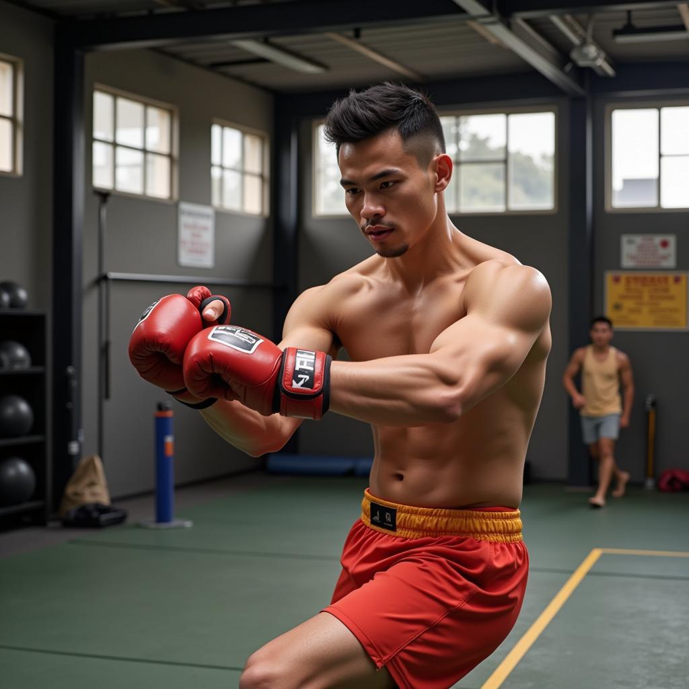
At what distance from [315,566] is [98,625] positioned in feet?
5.74

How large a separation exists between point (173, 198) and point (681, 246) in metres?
4.97

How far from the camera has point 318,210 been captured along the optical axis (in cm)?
1183

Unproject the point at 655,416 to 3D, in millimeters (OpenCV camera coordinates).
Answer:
(3062, 705, 10477)

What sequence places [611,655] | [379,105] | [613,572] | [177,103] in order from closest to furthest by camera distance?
1. [379,105]
2. [611,655]
3. [613,572]
4. [177,103]

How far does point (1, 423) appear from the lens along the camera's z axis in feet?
24.0

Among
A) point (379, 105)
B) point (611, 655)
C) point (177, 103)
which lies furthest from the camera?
point (177, 103)

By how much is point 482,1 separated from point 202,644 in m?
4.71

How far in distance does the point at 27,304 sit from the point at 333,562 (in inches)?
130

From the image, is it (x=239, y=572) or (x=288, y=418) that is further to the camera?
(x=239, y=572)

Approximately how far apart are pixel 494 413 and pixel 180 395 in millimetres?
715

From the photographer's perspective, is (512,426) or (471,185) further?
(471,185)

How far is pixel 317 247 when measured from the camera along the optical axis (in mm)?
11742

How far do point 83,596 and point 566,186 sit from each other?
683 centimetres

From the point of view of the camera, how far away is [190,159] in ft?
33.7

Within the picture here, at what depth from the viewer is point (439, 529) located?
2.44 metres

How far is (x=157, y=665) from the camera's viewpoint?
15.2ft

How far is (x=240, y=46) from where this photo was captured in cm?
938

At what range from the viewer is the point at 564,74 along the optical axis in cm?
976

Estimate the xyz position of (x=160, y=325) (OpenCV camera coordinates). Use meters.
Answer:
(-0.37, -0.04, 2.16)

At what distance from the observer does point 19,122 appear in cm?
819

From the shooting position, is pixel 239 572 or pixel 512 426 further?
pixel 239 572

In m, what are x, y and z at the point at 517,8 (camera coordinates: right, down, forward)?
(1.23, -2.39, 7.57)
